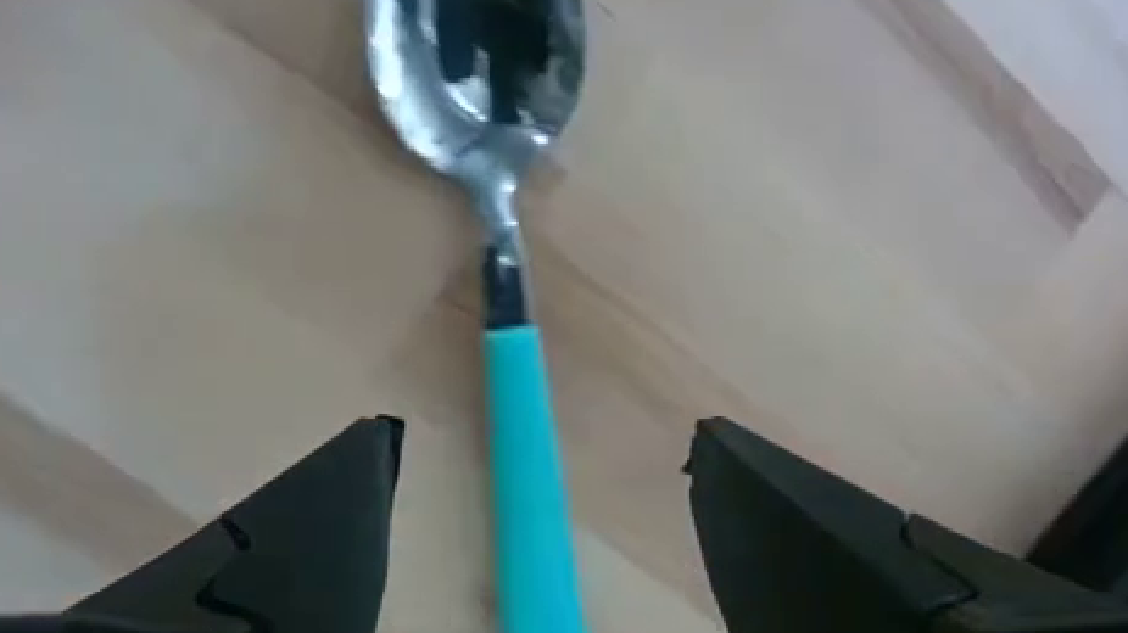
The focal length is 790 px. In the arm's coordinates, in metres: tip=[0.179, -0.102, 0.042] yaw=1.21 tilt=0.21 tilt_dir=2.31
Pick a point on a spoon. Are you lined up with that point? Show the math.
Spoon: at (503, 256)
Where the gripper would land: (521, 384)
Error right in the picture ≈ -0.003 m
Error up in the picture ≈ 0.025 m
Picture right, in the arm's axes = (cos(yaw), sin(yaw)) = (cos(1.21), sin(1.21)) = (0.353, 0.936)
Picture up, in the arm's axes = (-sin(yaw), cos(yaw)) = (-0.936, 0.353)
Move = error right × picture right + error up × picture up = -0.003 × (0.353, 0.936) + 0.025 × (-0.936, 0.353) = (-0.024, 0.006) m
New position = tip + move = (0.179, -0.102) + (-0.024, 0.006) = (0.155, -0.096) m
Length of the move = √((-0.024)² + 0.006²) = 0.025 m
Lined up (within 0.02 m)? 0.025 ≥ 0.02, so no
